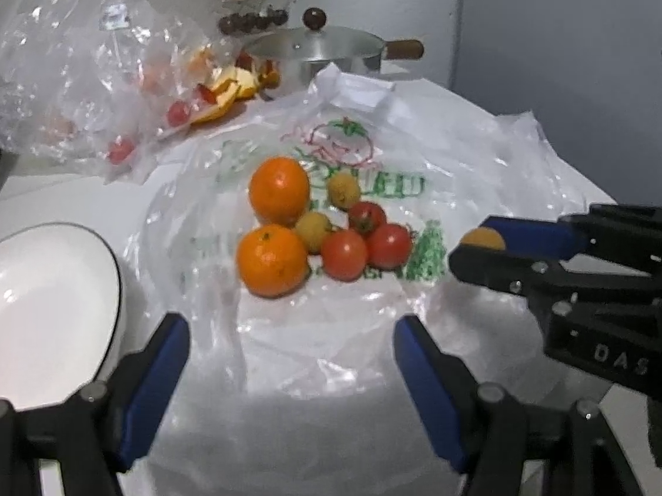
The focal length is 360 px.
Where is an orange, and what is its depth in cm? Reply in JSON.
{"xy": [273, 267], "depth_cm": 19.0}
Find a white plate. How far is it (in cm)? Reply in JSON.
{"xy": [47, 294], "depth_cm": 20.7}
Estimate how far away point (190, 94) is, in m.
0.355
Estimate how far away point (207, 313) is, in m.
0.199
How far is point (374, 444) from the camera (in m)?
0.138
